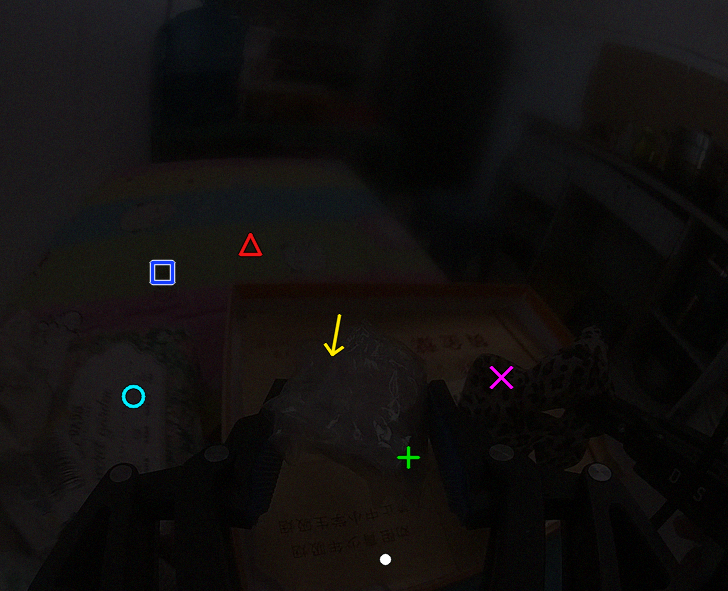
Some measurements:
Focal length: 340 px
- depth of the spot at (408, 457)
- 9.5 centimeters
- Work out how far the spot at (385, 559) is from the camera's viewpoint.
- 14.0 centimeters
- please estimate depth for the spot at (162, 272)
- 30.1 centimeters
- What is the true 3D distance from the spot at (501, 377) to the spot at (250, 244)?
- 30.6 centimeters
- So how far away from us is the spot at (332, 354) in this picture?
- 11.2 centimeters
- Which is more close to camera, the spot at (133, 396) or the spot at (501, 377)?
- the spot at (133, 396)
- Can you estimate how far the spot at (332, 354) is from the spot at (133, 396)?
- 10.6 centimeters
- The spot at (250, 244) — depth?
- 37.1 centimeters
